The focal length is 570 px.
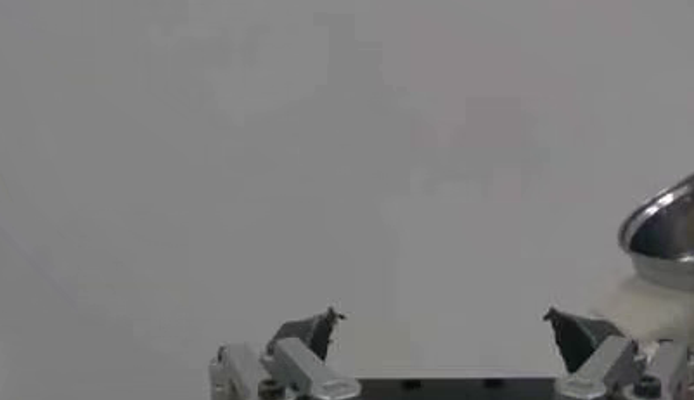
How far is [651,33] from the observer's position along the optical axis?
2.132 ft

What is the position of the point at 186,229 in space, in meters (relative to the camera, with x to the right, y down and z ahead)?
(-0.183, 0.033, 0.681)

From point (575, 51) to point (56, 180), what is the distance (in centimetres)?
61.9

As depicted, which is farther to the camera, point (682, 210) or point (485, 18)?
point (485, 18)

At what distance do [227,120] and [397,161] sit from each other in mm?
200

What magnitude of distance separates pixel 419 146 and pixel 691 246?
1.036 feet

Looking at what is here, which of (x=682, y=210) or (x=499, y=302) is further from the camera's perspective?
(x=499, y=302)

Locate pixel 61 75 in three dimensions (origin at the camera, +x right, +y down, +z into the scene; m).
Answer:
(-0.315, -0.139, 0.668)

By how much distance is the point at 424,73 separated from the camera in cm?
65.8

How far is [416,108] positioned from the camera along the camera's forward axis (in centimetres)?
66.2

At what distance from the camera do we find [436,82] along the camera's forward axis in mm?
659

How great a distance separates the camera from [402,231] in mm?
676

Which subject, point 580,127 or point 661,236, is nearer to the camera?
point 661,236

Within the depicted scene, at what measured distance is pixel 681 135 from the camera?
660 mm

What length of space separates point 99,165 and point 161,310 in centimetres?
18.0

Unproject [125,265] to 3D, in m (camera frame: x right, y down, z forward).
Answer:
(-0.251, 0.075, 0.686)

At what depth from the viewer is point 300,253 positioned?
0.681 metres

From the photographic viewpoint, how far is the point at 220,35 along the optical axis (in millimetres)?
660

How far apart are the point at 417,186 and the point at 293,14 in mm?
243

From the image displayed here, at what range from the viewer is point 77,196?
680 millimetres

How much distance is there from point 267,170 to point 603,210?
0.408 m
